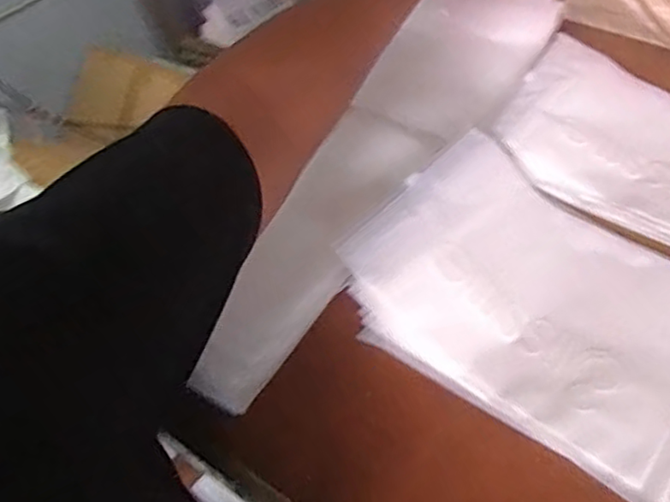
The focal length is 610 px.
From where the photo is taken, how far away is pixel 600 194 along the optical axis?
0.488m

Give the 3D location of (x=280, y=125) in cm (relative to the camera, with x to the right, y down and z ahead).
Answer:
(-3.7, -9.1, 44.4)

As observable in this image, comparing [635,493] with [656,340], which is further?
[656,340]

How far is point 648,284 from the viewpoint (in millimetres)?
430

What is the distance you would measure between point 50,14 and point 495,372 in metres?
1.594

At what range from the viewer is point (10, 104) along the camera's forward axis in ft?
4.783

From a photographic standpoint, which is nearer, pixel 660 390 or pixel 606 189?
pixel 660 390

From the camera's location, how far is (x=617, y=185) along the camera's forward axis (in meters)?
0.493

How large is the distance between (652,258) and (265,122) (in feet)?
1.019

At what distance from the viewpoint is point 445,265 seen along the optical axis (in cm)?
42.9

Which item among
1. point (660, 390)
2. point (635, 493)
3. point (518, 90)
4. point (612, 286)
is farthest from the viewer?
point (518, 90)

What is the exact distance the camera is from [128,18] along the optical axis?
5.545 ft

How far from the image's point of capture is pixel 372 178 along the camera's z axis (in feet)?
1.737

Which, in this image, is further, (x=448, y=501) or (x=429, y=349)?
(x=429, y=349)

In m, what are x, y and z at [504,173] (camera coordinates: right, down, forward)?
(0.138, -0.063, 0.477)

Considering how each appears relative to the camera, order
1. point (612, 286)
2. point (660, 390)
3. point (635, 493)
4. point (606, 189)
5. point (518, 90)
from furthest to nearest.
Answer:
point (518, 90), point (606, 189), point (612, 286), point (660, 390), point (635, 493)

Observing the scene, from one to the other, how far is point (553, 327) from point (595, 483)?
107 millimetres

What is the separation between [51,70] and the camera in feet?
5.543

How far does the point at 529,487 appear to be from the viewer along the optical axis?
0.358 m

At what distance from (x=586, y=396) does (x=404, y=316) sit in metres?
0.131

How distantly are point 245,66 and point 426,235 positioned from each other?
0.171 m

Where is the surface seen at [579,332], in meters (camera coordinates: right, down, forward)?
(0.174, 0.058, 0.414)

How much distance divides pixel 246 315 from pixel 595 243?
0.272 meters
